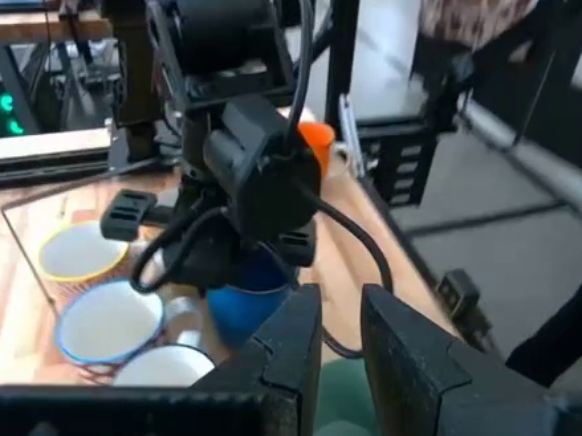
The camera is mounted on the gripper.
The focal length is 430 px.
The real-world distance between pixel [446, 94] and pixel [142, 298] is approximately seventy-four centimetres.
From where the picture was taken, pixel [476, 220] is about two hundred twelve centimetres away.
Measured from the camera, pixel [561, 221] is two hundred twelve centimetres away.
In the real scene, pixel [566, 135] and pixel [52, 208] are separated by two hundred sixty-two centimetres, point to point.
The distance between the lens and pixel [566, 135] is two hundred thirty-nine centimetres.
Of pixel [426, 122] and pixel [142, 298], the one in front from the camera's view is pixel [142, 298].
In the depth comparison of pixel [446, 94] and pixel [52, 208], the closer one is pixel [52, 208].
